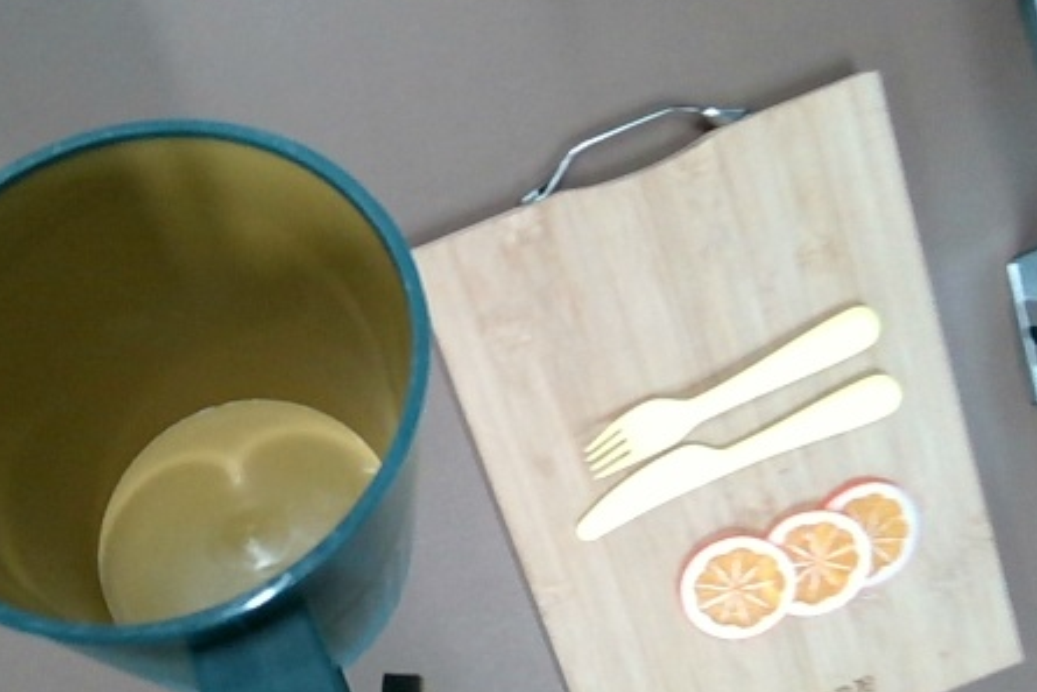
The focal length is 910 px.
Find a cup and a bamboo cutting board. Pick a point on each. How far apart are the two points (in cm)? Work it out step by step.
Cup: pixel (152, 273), depth ≈ 16.8 cm
Bamboo cutting board: pixel (602, 297), depth ≈ 43.2 cm
Gap in the image plane ≈ 14.9 cm
Depth gap = 43.2 - 16.8 = 26.4 cm
Total distance = √(gap in the image plane² + depth gap²) = √(14.9² + 26.4²) = 30.3 cm
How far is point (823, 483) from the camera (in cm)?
46.1
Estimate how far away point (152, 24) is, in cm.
40.6
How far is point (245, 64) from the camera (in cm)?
41.3
